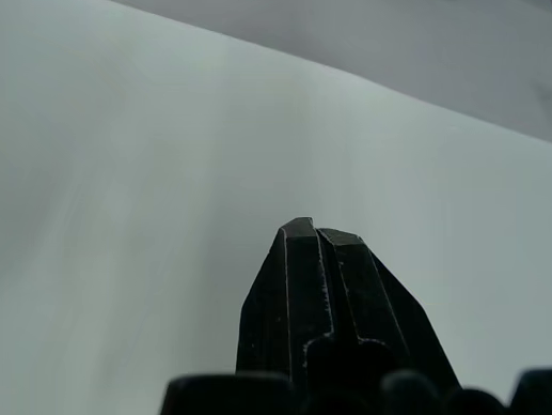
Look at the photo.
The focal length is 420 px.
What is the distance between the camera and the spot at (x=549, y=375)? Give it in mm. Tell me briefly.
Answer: From where the picture was taken, the spot at (x=549, y=375) is about 61 mm away.
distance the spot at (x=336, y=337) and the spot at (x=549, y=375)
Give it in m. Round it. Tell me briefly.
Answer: As the crow flies, the spot at (x=336, y=337) to the spot at (x=549, y=375) is 0.03 m.
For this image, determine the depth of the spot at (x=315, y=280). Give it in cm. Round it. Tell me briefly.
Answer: From where the picture was taken, the spot at (x=315, y=280) is about 7 cm away.
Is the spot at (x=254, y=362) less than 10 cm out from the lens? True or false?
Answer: True
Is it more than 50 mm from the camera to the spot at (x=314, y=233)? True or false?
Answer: True
